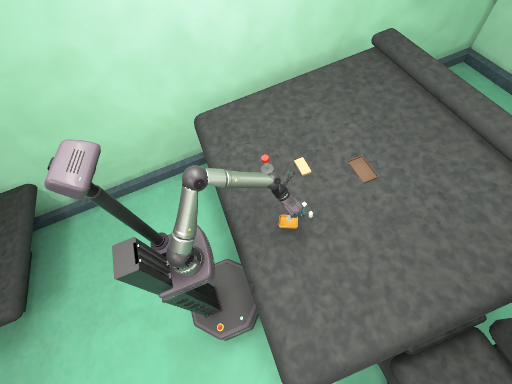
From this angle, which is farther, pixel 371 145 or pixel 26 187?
pixel 26 187

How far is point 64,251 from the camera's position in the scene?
259.0 cm

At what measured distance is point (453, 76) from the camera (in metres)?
1.672

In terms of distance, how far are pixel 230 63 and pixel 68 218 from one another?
229.7 cm

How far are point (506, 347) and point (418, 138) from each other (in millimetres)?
1097

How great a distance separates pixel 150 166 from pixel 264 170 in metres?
1.638

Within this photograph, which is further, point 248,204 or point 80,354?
point 80,354

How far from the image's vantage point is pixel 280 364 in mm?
1146

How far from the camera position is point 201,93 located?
2309 millimetres

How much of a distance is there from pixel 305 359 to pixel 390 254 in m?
0.621

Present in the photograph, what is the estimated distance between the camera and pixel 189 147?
2.755 m

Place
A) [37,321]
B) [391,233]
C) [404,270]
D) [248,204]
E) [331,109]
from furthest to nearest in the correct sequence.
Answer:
[37,321], [331,109], [248,204], [391,233], [404,270]

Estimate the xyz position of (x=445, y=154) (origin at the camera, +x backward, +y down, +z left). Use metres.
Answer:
(-1.505, -0.213, -1.078)

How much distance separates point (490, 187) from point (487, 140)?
293 millimetres

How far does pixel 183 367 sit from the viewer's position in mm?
1930

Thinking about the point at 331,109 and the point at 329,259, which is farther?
the point at 331,109

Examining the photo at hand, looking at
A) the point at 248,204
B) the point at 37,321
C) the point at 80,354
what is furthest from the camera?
the point at 37,321

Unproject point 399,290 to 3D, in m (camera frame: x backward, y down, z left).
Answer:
(-1.195, 0.445, -0.648)

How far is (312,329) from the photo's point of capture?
3.845 feet

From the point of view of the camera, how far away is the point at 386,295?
119.3 cm

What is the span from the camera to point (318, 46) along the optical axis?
7.693ft

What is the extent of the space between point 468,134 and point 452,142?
0.369ft

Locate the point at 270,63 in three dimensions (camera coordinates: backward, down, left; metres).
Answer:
(-2.312, -1.123, -0.127)
